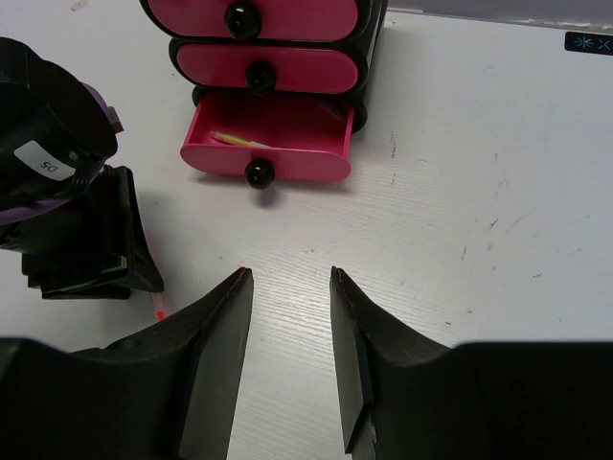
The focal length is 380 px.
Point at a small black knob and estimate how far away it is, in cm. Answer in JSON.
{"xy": [261, 77], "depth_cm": 34.5}
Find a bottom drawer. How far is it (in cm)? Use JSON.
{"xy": [273, 136], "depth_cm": 42.5}
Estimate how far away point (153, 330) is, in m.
0.086
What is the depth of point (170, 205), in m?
0.416
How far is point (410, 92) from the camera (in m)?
0.443
